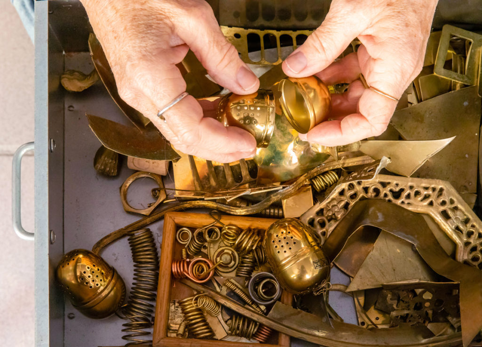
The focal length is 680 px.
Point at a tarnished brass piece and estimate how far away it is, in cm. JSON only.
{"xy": [112, 83], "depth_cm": 56.3}
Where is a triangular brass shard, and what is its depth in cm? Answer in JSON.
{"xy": [132, 140], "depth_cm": 56.8}
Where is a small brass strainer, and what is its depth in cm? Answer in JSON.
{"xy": [91, 284], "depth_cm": 53.1}
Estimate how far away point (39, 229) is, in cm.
51.8
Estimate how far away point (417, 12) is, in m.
0.495
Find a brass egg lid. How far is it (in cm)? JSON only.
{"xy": [303, 101], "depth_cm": 51.2}
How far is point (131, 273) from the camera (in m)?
0.584
